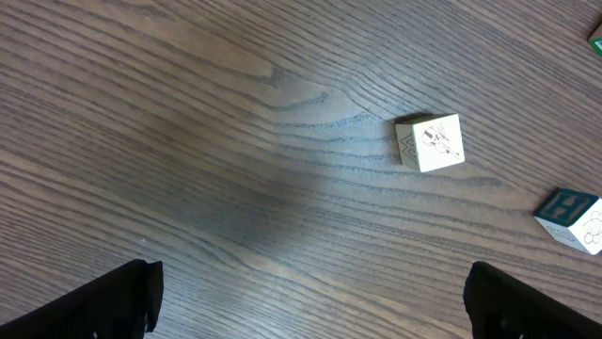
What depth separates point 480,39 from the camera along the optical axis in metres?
0.212

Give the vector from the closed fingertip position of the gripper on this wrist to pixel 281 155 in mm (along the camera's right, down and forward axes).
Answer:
(-13, -44, 116)

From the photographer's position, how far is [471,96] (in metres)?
0.218

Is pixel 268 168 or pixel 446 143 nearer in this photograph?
pixel 446 143

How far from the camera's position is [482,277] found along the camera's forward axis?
0.082 metres

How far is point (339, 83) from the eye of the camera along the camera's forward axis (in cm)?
20.7

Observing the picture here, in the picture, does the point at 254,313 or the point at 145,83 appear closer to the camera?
the point at 145,83

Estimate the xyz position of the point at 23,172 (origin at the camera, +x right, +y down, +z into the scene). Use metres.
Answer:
(-0.181, 0.002, 0.196)

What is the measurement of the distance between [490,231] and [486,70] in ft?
0.397

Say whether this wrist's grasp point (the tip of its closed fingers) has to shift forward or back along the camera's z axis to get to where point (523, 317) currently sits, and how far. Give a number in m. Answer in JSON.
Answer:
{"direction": "back", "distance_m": 0.030}

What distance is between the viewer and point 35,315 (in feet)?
0.213

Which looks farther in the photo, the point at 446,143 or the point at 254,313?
the point at 254,313

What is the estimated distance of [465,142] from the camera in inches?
8.75

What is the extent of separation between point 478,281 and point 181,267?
193 mm

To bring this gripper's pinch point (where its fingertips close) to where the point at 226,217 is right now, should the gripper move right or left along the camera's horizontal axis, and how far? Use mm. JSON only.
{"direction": "left", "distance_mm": 52}

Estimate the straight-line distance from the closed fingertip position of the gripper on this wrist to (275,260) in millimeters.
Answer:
132

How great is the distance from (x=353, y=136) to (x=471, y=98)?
90 millimetres

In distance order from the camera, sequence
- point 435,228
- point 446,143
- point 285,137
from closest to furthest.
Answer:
point 446,143
point 285,137
point 435,228

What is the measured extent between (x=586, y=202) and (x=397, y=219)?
13.1 centimetres

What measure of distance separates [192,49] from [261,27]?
0.046 m

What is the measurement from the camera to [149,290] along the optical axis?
0.097 meters

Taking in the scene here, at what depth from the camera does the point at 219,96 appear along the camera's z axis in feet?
0.660

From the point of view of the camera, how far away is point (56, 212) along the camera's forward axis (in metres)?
0.202

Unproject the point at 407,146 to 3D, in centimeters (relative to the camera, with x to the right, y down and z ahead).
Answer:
(6.9, -1.6, 20.1)

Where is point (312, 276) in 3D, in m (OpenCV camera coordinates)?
(0.008, 0.079, 0.227)

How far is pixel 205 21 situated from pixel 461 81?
0.179 meters

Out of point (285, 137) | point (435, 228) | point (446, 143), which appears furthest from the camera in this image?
point (435, 228)
